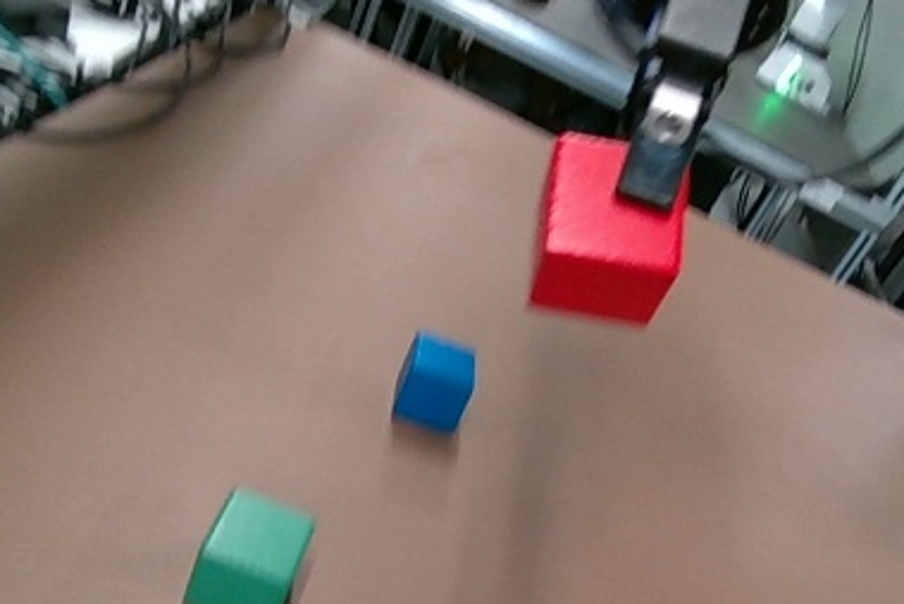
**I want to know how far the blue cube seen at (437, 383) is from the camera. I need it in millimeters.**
about 689mm

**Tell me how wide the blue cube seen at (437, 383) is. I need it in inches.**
about 2.2in

